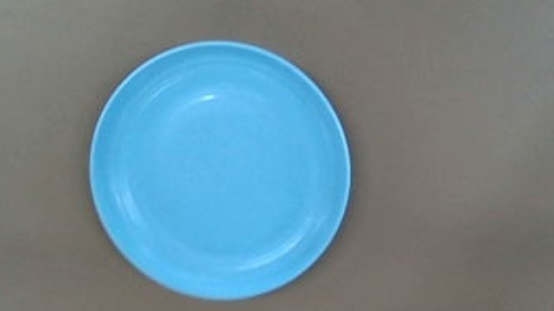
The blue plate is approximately 0.199 m in width.
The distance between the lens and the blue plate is 0.500 m.
